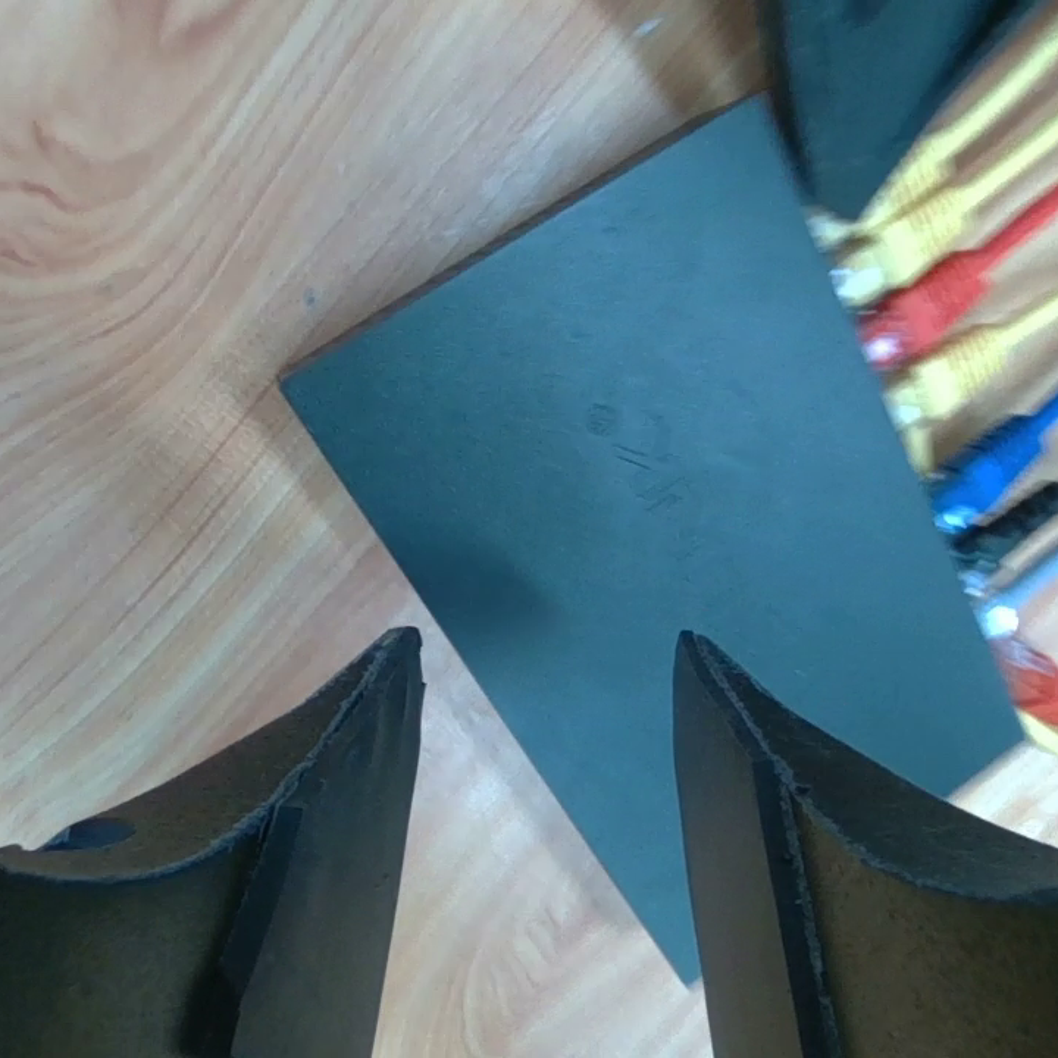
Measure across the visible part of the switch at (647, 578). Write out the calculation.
True span ≈ 9.7 cm
Edge pixels: (480, 686), (891, 423)
Span in the image = √((891 − 480)² + (686 − 423)²) = 488 px
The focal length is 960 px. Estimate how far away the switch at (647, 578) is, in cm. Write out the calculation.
Distance from the camera = focal length × true span / span in the image = 960 × 9.7 / 488 = 19.1 cm
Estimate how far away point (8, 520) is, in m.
0.173
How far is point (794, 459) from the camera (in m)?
0.188
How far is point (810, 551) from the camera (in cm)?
19.4
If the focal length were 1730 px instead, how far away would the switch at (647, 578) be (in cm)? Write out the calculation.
Distance from the camera = focal length × true span / span in the image = 1730 × 9.7 / 488 = 34.4 cm
